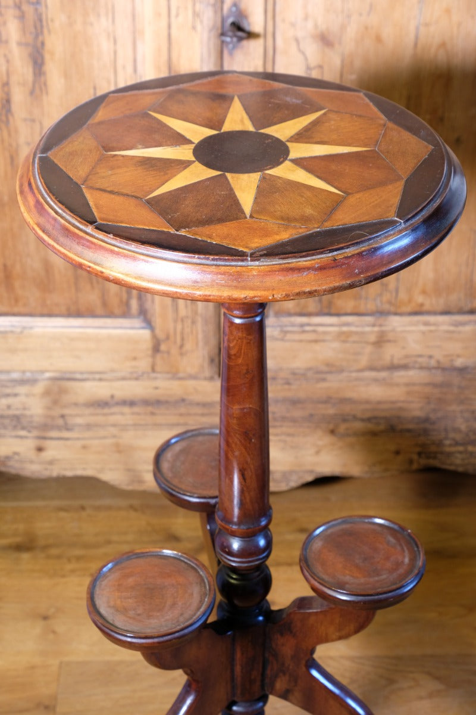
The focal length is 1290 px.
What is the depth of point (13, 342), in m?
1.723
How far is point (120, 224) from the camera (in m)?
1.137
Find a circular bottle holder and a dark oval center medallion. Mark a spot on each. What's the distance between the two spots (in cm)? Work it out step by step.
Circular bottle holder: at (150, 599), depth ~ 133.8 cm
Dark oval center medallion: at (241, 151), depth ~ 124.9 cm
Gap across the image ~ 45.8 cm
Depth gap = 133.8 - 124.9 = 8.9 cm
Total distance = sqrt(gap across the image**2 + depth gap**2) = sqrt(45.8**2 + 8.9**2) = 46.7 cm
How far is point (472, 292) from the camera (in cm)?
170.2
